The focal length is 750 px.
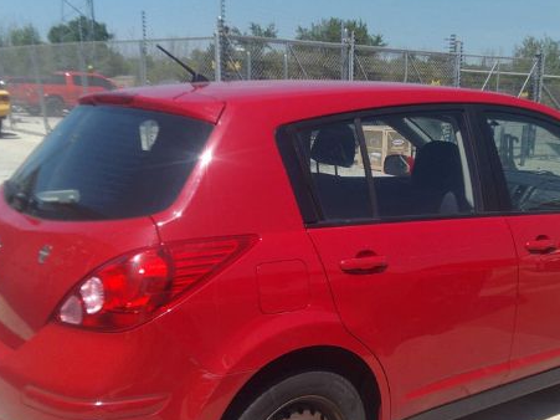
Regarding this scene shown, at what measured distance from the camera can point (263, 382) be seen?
2760 millimetres

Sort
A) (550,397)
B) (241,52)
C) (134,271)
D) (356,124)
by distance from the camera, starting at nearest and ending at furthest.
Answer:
(134,271), (356,124), (550,397), (241,52)

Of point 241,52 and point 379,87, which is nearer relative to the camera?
point 379,87

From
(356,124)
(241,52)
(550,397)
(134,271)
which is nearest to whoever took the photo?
(134,271)

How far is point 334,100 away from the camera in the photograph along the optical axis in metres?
3.13

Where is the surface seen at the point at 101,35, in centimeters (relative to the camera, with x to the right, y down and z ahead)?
(-1234, -1216, 5483)

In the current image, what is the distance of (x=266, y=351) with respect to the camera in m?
2.67

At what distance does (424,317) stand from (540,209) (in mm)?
982

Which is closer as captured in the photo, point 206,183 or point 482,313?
point 206,183

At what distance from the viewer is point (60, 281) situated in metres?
2.65

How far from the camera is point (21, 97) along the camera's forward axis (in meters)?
25.7

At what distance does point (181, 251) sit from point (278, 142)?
2.00 feet

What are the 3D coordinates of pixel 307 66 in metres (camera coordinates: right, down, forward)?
(0.48, -2.45, 12.99)

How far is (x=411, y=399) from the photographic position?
126 inches

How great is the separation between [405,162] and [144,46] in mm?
12686

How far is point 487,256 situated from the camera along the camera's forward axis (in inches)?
130

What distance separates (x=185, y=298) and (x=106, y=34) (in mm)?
56619

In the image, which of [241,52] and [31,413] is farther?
[241,52]

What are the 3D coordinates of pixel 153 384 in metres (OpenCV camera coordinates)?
(-0.41, 0.57, 2.53)

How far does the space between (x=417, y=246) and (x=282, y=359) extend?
0.76m

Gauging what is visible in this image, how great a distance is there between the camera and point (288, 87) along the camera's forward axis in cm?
328

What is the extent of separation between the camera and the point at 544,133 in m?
4.03

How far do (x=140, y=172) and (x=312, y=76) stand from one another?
10359 mm
